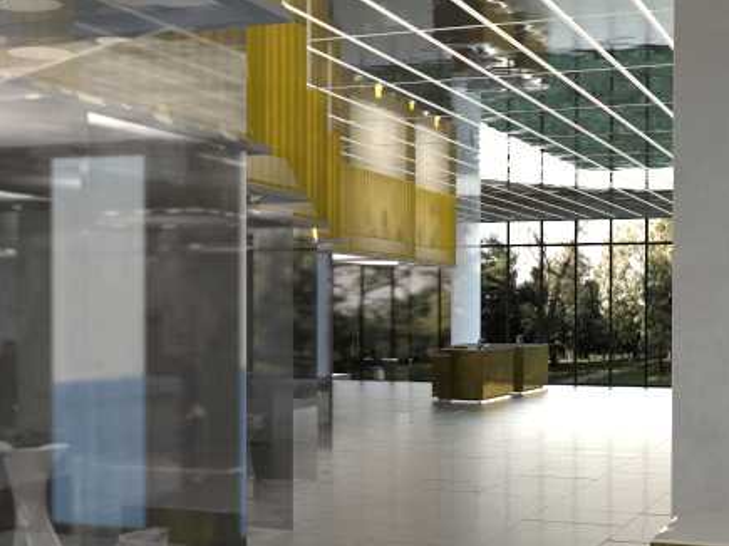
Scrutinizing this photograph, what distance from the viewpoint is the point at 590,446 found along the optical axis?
2807cm

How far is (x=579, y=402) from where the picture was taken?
137 feet

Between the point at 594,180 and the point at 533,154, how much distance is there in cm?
630

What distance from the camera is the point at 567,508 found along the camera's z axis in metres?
19.1

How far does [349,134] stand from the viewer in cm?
2709

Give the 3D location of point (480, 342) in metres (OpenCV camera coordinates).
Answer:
(3.38, 2.11, 43.54)

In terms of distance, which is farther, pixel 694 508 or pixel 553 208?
pixel 553 208

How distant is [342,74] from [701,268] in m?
9.17

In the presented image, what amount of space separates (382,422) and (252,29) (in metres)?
22.6

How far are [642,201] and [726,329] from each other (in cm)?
3256

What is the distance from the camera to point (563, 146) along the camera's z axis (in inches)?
1171

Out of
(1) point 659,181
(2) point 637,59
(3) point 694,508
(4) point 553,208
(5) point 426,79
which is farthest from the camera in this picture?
(4) point 553,208

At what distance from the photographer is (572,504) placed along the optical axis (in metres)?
19.4

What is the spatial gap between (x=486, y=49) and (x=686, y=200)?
689 centimetres

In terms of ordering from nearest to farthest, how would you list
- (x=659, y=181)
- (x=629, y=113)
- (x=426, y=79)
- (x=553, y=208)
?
1. (x=426, y=79)
2. (x=629, y=113)
3. (x=659, y=181)
4. (x=553, y=208)

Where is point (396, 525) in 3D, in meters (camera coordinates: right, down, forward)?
(0.35, 3.05, 17.29)

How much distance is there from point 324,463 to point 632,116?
7.86 metres

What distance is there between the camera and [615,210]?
156ft

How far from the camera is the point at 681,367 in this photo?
39.6ft

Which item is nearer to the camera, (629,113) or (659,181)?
(629,113)

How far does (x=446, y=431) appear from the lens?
31.2 m

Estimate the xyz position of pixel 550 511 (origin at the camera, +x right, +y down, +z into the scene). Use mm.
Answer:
(2354, 3091, 18726)
